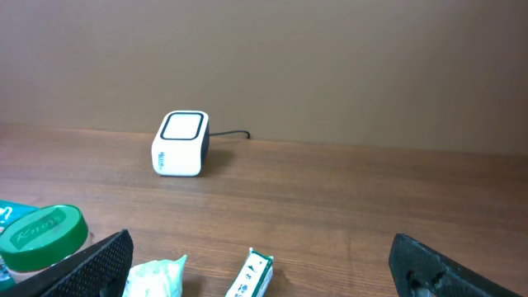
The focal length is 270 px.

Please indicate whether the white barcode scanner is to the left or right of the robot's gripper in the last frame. left
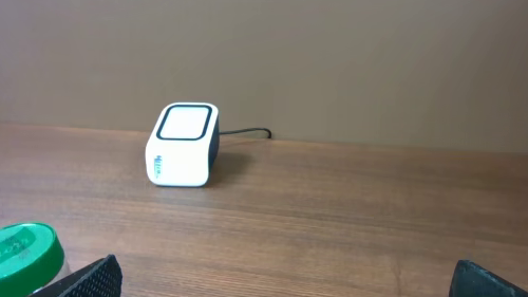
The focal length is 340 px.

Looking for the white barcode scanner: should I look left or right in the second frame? left
